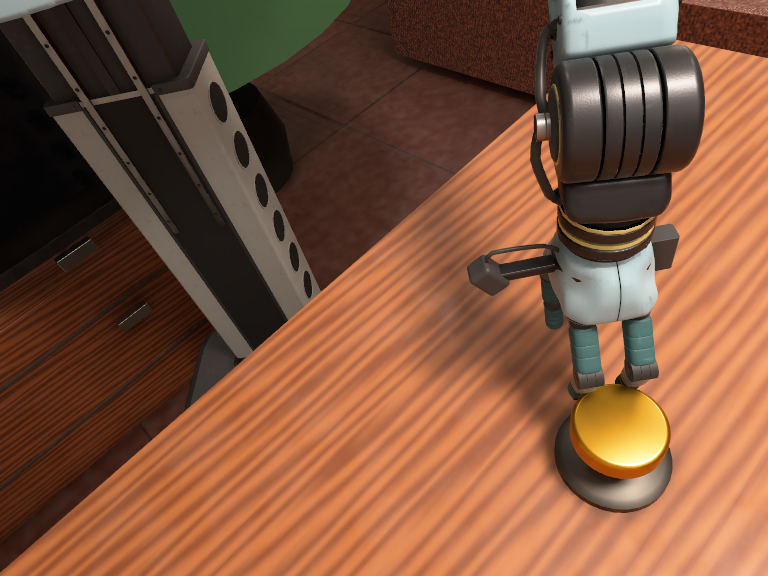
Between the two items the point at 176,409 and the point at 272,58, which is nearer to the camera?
the point at 272,58

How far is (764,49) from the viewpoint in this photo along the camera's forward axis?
136.1 cm

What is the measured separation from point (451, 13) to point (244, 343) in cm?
149.6

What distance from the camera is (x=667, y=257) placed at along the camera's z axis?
0.38 meters

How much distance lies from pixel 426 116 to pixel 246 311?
4.351 ft

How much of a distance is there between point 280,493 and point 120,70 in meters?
0.57

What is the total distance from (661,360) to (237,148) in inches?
25.65

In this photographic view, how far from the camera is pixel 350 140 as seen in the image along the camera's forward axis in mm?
2127

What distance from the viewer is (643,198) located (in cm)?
31.2

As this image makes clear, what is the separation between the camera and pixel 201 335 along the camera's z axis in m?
1.50

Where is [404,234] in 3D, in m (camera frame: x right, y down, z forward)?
(0.025, -0.064, 0.657)

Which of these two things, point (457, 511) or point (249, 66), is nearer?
point (457, 511)

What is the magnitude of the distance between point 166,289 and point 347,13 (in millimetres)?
2096

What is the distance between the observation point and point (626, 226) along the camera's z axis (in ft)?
1.08

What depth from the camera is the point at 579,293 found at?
1.204ft

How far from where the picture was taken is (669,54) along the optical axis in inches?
10.73

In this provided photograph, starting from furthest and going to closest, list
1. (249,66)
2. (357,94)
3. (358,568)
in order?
(357,94)
(249,66)
(358,568)

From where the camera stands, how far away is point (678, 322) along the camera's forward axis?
1.675ft

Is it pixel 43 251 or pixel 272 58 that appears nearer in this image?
pixel 43 251

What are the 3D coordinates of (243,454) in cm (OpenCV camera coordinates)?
(-13.2, 15.7, 51.7)

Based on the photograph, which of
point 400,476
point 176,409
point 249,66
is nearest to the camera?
point 400,476

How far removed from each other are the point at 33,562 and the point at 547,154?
69.6 centimetres

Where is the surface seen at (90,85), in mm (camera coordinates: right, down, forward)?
(-386, -267, 723)
